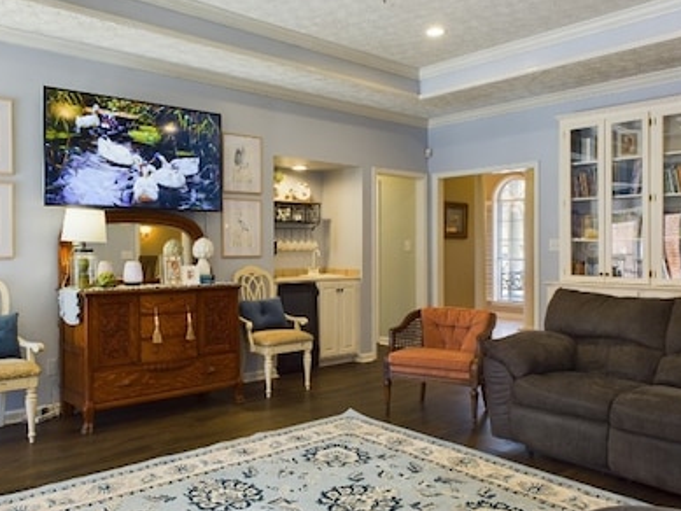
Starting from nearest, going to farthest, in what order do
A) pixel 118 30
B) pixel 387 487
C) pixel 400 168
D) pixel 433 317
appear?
pixel 387 487, pixel 118 30, pixel 433 317, pixel 400 168

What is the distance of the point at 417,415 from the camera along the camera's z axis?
15.1ft

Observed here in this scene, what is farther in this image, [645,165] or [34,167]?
[645,165]

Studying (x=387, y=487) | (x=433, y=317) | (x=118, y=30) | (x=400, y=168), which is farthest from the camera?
(x=400, y=168)

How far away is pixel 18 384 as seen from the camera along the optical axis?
380 cm

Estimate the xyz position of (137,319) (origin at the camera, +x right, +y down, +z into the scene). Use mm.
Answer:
(-1490, 467, 4378)

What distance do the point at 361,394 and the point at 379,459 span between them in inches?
65.4

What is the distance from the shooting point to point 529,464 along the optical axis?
3.61 m

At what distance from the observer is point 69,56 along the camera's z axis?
4.48 metres

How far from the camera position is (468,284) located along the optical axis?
9758mm

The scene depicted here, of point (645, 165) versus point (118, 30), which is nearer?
point (118, 30)

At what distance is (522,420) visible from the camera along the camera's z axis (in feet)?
12.3

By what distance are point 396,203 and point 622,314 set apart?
4.09 m

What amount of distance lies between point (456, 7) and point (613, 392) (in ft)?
9.34

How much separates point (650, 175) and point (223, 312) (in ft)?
12.3

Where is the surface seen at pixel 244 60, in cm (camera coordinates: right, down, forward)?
(-77, -155, 476)

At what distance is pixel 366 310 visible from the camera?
22.4 ft

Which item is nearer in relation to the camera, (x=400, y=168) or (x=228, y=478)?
(x=228, y=478)

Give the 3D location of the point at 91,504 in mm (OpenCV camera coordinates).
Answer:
(-1209, 1211, 2905)

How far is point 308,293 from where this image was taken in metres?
6.27

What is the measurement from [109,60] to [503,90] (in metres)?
3.56

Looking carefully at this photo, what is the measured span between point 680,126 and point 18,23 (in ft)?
16.8

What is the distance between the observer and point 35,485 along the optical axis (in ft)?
10.3
